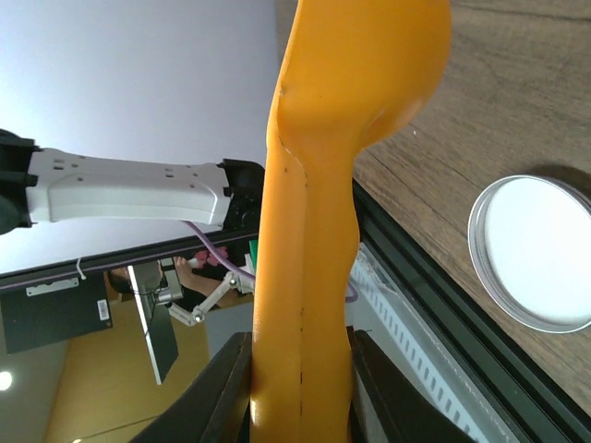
the surface at column 19, row 336 distance from lens (inches): 34
the surface at column 443, row 371 range from camera (inches): 12
more distant of the surface at column 281, row 89 / the surface at column 226, row 89: surface at column 226, row 89
